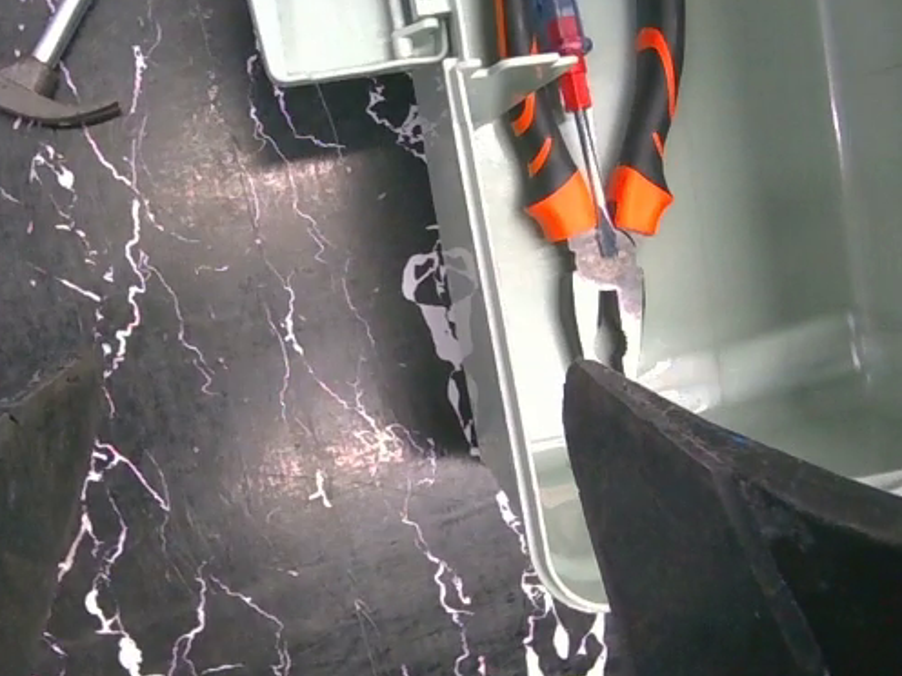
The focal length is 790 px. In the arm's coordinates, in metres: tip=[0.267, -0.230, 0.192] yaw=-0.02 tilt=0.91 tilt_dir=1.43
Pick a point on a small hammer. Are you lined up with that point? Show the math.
Small hammer: at (19, 84)
Spot straight below the gripper: (269, 334)
Offset right in the picture ≈ -0.096 m
Offset up in the picture ≈ 0.095 m
Picture right, in the arm's axes = (cos(yaw), sin(yaw)) = (cos(-0.02), sin(-0.02)) = (1.000, -0.020)
Picture up, in the arm's axes = (-sin(yaw), cos(yaw)) = (0.020, 1.000)
Move = offset right × picture right + offset up × picture up = -0.096 × (1.000, -0.020) + 0.095 × (0.020, 1.000) = (-0.094, 0.097) m
New position = tip + move = (0.267, -0.230) + (-0.094, 0.097) = (0.173, -0.133) m
Distance to move = √((-0.094)² + 0.097²) = 0.135 m
Lined up (within 0.02 m)? 0.135 ≥ 0.02, so no
